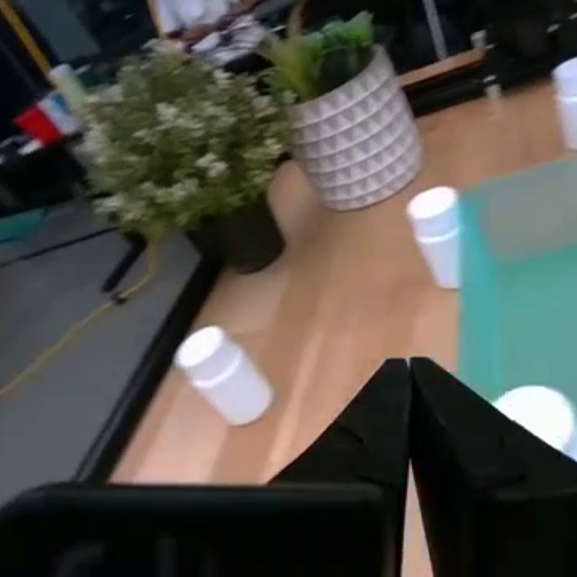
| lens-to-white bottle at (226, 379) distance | 0.365 meters |
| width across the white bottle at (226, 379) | 0.042 meters |
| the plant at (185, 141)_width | 0.171 meters |
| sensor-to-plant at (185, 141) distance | 0.423 meters |
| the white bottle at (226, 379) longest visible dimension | 0.078 meters |
